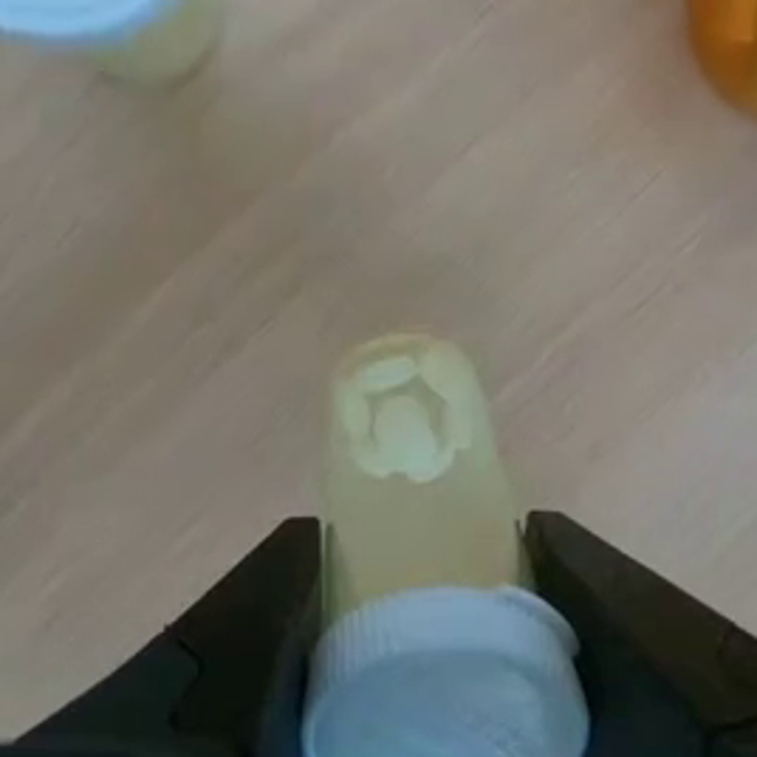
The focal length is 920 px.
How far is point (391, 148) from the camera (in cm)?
14.1
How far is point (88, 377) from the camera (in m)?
0.146
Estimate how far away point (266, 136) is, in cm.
14.0
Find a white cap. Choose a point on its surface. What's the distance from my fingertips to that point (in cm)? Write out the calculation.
Where the fingertips would meet: pixel (421, 555), depth: about 10.9 cm
White cap: pixel (444, 710), depth: about 7.9 cm
Forward = object depth - fingertip depth = 7.9 - 10.9 = -3.0 cm
Right of the fingertips: about -0.1 cm
Down from the fingertips: about 0.8 cm
Distance = sqrt(forward^2 + right^2 + down^2) = sqrt((-3.0)^2 + (-0.1)^2 + 0.8^2) = 3.1 cm
